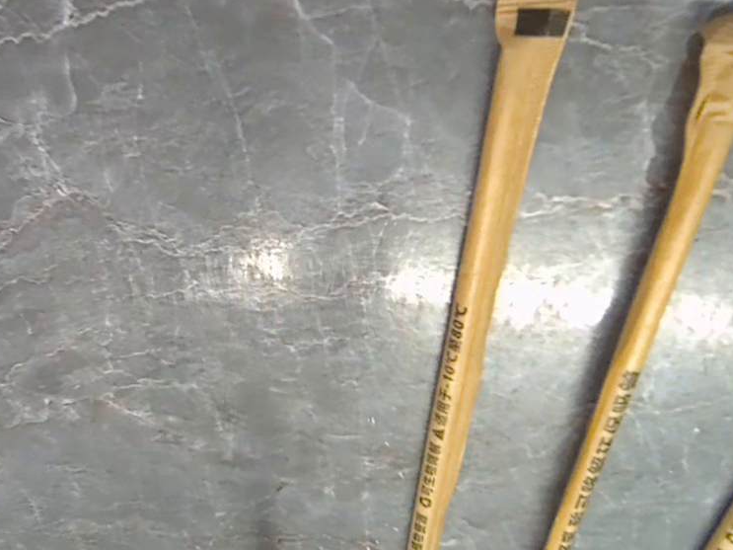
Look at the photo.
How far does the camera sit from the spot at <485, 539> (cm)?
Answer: 23cm
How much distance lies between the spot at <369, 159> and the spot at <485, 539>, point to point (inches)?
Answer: 5in
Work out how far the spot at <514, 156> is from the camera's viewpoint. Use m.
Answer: 0.16m
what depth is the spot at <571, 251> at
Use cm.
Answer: 18cm
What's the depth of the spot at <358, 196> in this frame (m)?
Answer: 0.17m
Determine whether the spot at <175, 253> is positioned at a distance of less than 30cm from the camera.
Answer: yep
